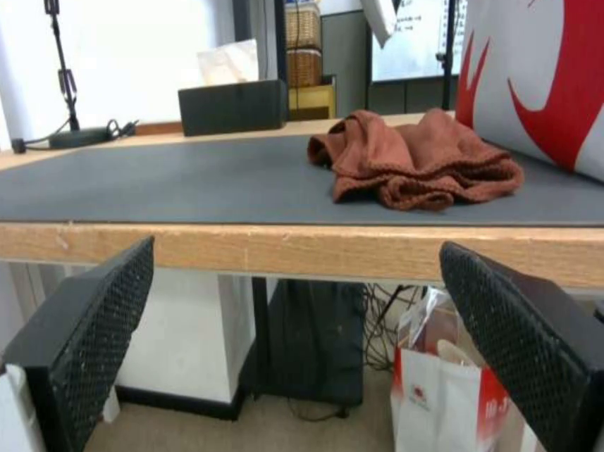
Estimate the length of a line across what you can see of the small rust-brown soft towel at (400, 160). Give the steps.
True size ≈ 18.4 cm
Edge pixels: (311, 162), (510, 158)
Apparent size = √((510 − 311)² + (162 − 158)²) = 199 px
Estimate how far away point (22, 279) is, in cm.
103.9
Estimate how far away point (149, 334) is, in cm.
119.3
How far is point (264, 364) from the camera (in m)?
1.269
